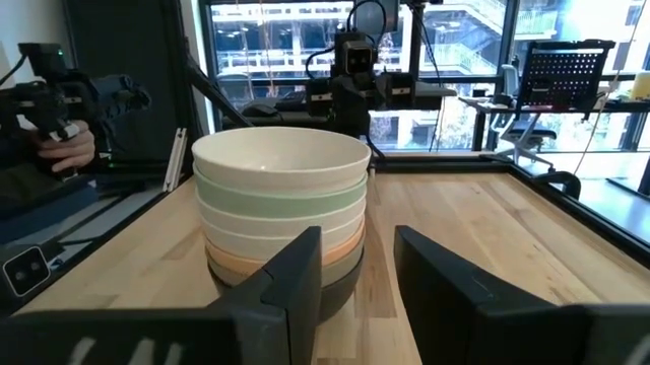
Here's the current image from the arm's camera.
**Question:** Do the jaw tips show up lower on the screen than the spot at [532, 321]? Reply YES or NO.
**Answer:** NO.

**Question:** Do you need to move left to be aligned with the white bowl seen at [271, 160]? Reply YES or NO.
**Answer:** YES.

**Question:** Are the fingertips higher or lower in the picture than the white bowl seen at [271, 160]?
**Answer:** Lower.

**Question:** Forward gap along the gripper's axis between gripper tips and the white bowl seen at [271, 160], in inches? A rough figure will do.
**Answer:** 9 inches.

